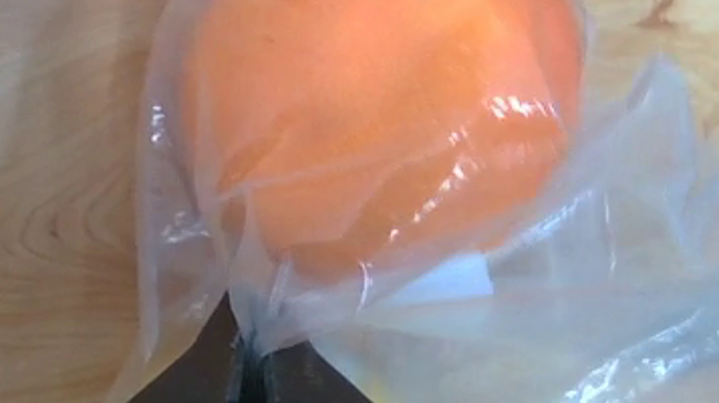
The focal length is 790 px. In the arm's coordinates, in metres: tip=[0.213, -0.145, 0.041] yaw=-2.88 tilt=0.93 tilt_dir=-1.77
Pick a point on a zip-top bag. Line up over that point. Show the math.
Zip-top bag: at (589, 307)
Where the gripper would land: (189, 290)
Gap right in the image ≈ 0.166 m
Gap up in the image ≈ -0.023 m
Image right, in the arm's axes = (cos(yaw), sin(yaw)) = (cos(-2.88), sin(-2.88)) = (-0.966, -0.259)
Image up, in the arm's axes = (-sin(yaw), cos(yaw)) = (0.259, -0.966)
Move = gap right * image right + gap up * image up = 0.166 * (-0.966, -0.259) + (-0.023) * (0.259, -0.966) = (-0.166, -0.021) m
Target = tip + move = (0.213, -0.145) + (-0.166, -0.021) = (0.047, -0.166) m
Length of the move = sqrt((-0.166)^2 + (-0.021)^2) = 0.167 m
Lined up to begin with (within 0.02 m)? 0.167 >= 0.02, so no
